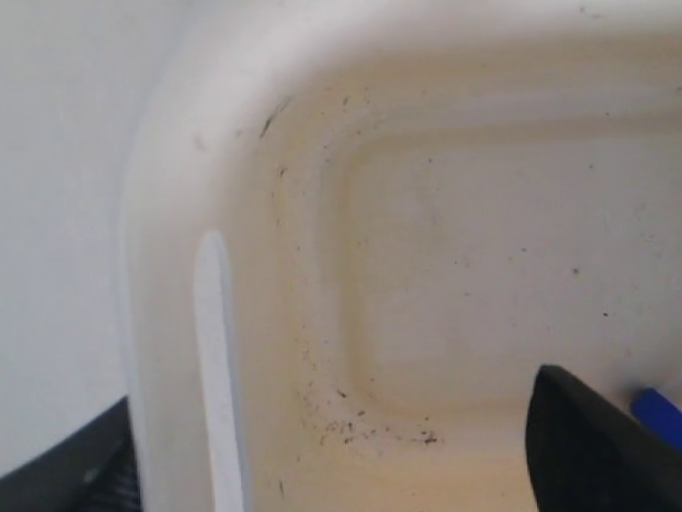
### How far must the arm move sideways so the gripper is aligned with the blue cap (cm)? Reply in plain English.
10.6 cm to the right or so.

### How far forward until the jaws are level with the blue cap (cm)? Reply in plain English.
About 8.4 cm.

